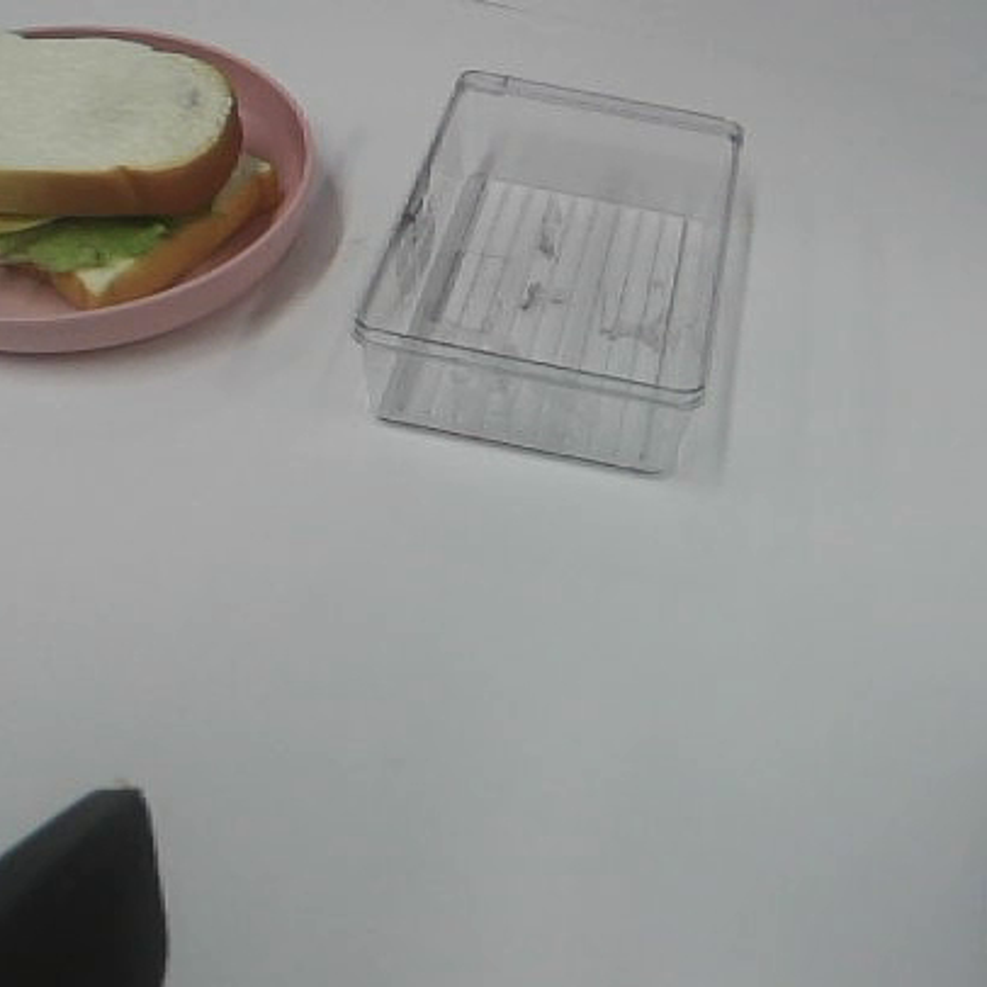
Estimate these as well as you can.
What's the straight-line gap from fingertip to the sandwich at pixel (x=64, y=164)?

436mm

